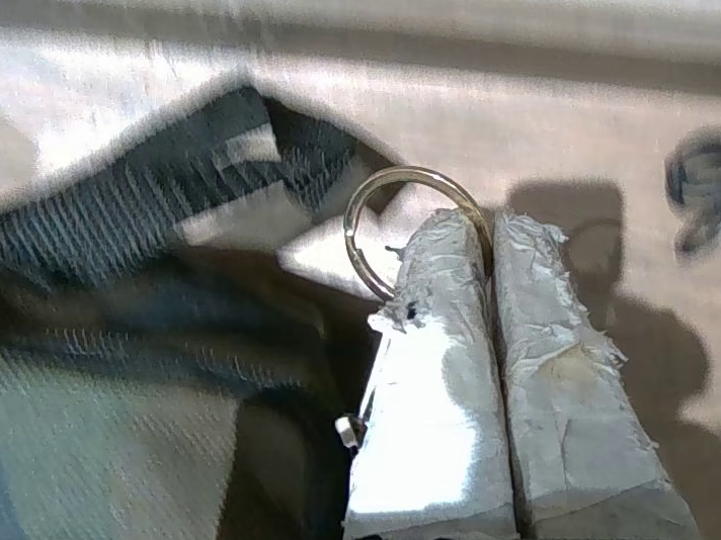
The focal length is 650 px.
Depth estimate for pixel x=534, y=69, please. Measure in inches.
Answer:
11.3 in
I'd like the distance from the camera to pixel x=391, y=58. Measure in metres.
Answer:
0.291 m
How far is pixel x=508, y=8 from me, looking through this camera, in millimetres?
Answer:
242 mm
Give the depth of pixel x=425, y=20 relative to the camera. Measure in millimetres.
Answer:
258 mm
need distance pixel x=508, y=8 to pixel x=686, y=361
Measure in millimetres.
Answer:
183 mm
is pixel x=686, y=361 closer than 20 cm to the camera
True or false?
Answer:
false
